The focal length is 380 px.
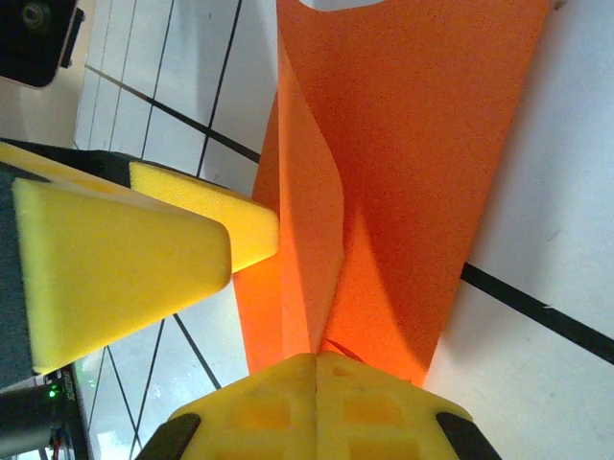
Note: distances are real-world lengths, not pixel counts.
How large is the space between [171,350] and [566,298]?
0.19 m

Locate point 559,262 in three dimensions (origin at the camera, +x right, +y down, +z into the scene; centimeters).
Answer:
(4.9, 0.5, 7.2)

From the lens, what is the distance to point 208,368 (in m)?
0.18

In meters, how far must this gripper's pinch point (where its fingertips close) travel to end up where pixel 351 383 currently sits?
0.02

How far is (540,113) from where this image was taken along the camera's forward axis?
0.08 m

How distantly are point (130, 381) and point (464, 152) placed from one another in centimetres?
26.4

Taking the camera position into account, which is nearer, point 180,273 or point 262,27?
point 180,273

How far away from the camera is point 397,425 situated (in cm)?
6.1

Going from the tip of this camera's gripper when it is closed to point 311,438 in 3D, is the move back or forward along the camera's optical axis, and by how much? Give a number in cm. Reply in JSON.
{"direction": "back", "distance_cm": 3.6}

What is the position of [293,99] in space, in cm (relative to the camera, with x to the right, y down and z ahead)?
(-0.5, -4.8, 13.5)

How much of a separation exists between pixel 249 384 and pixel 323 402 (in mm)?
16

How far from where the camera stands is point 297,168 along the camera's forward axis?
5.08 inches

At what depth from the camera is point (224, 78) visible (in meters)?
0.18

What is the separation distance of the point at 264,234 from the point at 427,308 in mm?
63

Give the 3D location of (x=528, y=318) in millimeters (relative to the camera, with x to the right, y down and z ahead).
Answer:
(45, 17, 76)

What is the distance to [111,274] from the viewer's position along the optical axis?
2.76 inches

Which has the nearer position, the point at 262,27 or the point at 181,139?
the point at 262,27

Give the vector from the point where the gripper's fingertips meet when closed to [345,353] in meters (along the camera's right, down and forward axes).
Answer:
(0.009, 0.000, 0.015)

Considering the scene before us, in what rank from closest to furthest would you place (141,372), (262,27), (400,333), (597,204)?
(597,204), (400,333), (262,27), (141,372)

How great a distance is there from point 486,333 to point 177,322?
169mm

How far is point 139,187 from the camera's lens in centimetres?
13.8

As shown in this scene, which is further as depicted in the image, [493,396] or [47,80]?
[47,80]

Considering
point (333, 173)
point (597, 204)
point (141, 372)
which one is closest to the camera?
point (597, 204)

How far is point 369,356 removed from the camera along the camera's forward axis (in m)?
0.10

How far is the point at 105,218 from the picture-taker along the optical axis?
0.07 meters

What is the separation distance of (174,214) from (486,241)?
0.07 metres

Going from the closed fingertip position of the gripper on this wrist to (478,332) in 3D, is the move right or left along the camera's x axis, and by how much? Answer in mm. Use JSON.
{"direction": "right", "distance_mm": 36}
